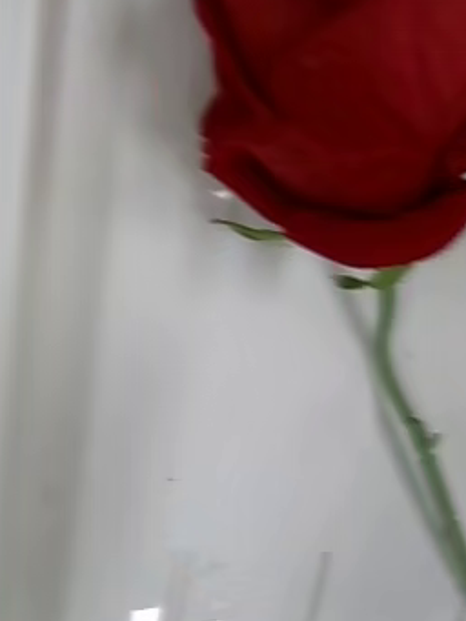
Which one is less deep in the scene, point 181,212 or the rose at 374,82? Answer: rose at 374,82
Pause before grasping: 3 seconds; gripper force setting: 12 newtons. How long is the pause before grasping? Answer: The pause before grasping is 3 seconds.
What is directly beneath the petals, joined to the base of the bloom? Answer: A green stem
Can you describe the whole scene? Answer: A red rose with a green stem appears against a pale, whitish surface. The bloom is cut off by the top and right edges of the picture, and the stem runs down toward the lower right. The image is somewhat blurry, with soft grey shadows and a few bright reflections.
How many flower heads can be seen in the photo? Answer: Just one
